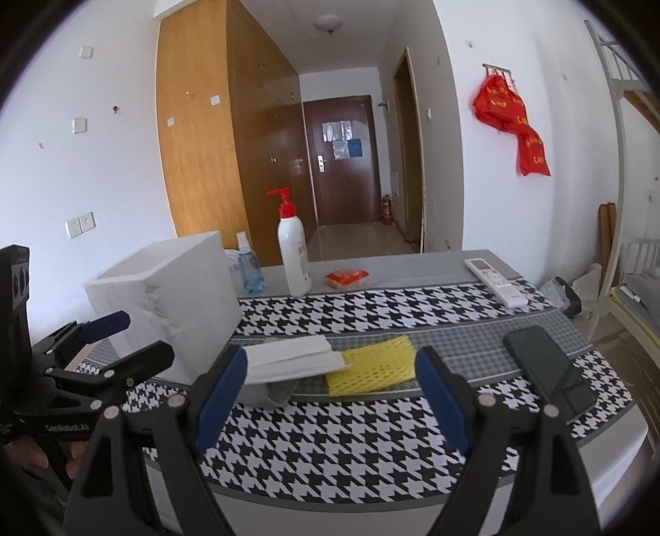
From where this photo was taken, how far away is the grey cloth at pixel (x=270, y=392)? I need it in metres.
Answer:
0.248
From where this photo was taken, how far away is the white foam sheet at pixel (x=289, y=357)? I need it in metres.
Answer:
0.261
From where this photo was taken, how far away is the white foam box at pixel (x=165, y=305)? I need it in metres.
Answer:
0.227
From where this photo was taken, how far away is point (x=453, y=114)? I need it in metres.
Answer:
1.008
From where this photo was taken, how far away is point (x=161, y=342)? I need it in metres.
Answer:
0.122
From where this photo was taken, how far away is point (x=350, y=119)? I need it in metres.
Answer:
3.085
